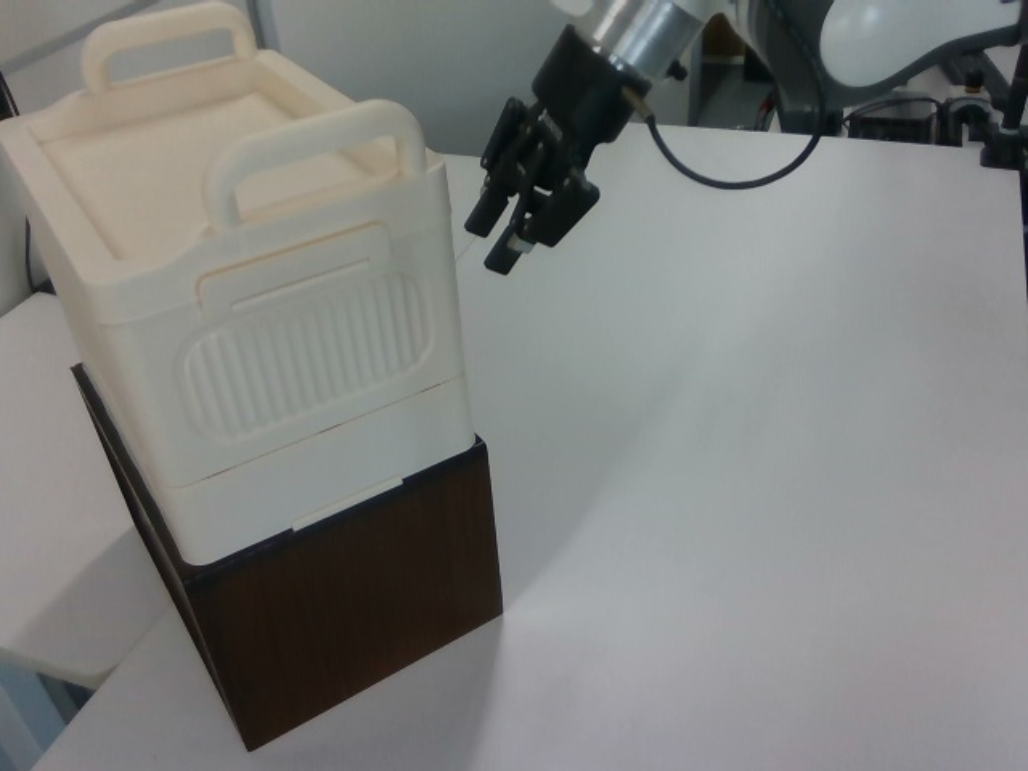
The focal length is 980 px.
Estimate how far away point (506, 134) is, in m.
0.778
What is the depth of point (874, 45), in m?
0.588
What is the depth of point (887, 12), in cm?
58.0
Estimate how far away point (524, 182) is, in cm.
72.6
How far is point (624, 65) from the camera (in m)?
0.677
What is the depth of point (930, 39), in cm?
60.2
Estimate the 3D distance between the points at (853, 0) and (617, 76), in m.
0.184
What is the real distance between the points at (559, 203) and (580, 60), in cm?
9.8
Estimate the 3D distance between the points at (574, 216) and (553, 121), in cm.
7.6
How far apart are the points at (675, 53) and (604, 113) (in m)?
0.062
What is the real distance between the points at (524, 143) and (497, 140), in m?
0.046
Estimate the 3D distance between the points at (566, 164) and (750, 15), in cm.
15.7
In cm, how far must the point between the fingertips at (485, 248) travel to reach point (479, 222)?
2.7
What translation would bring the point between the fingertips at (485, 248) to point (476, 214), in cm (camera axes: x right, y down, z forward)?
-0.8, -2.8, 0.7
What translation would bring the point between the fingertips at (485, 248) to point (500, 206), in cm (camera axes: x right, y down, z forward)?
1.1, -3.5, 1.0
